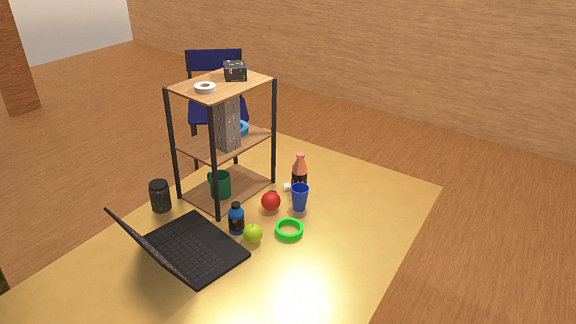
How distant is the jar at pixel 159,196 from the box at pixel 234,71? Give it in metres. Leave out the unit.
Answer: 0.50
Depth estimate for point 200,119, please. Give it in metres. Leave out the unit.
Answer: 2.90
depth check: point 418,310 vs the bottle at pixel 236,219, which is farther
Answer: point 418,310
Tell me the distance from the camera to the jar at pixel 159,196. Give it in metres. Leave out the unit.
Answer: 1.41
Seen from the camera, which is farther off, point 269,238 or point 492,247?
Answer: point 492,247
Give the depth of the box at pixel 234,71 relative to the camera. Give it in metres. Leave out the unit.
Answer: 1.35
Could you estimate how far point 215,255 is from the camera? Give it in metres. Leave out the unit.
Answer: 1.28
